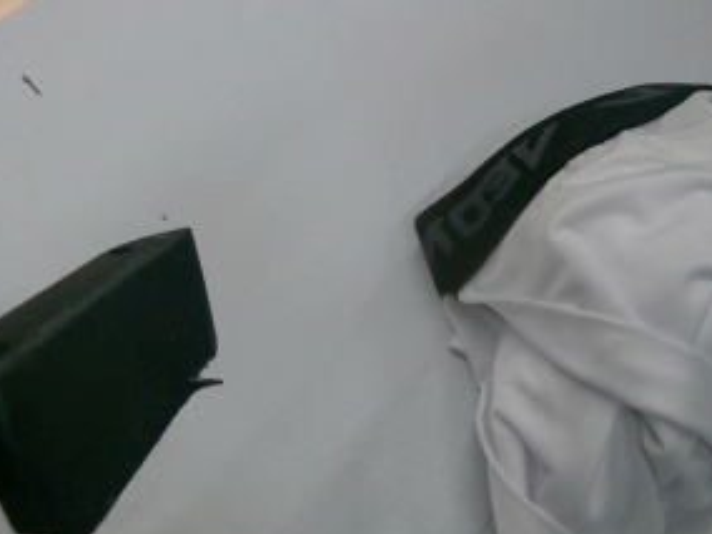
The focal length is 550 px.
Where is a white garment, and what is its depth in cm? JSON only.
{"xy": [623, 427], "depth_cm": 13.4}
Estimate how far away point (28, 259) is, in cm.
20.0
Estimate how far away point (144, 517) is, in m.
0.168
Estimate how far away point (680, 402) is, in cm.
12.7
